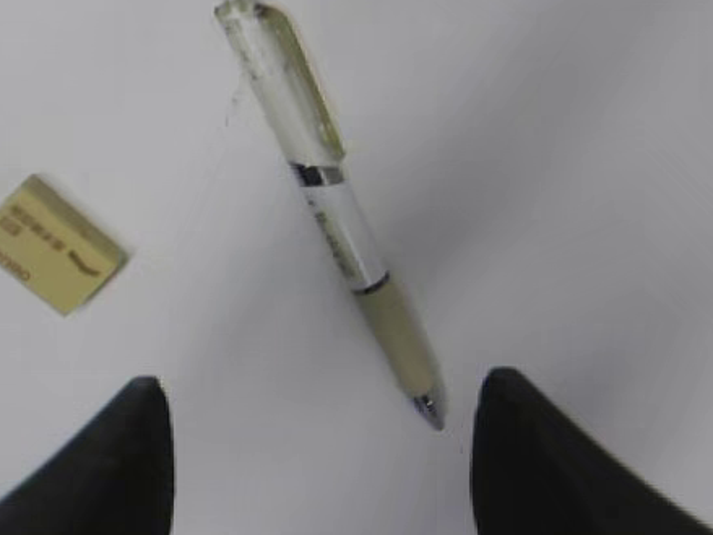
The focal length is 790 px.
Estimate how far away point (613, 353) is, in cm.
24.5
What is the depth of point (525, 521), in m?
0.098
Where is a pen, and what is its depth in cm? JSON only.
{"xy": [262, 36], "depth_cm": 19.3}
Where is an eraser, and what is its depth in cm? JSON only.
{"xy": [34, 236], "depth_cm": 20.3}
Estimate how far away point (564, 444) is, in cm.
9.6
